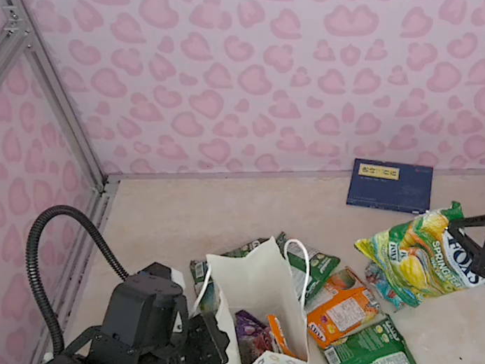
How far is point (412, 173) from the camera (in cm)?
121.8
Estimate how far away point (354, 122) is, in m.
1.153
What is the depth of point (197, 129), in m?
1.161
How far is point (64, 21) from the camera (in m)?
0.964
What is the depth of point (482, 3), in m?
0.959
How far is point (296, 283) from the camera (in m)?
1.002
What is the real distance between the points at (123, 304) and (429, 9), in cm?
77.0
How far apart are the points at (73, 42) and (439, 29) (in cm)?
69.7
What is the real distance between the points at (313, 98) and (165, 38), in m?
0.314
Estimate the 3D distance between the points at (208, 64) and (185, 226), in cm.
34.4
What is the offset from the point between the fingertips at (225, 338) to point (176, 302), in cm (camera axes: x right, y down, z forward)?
-1.5, -7.7, -18.2
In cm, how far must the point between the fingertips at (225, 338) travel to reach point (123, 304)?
23.4
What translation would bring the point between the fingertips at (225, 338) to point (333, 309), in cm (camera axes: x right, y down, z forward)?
15.1, 0.7, 26.6
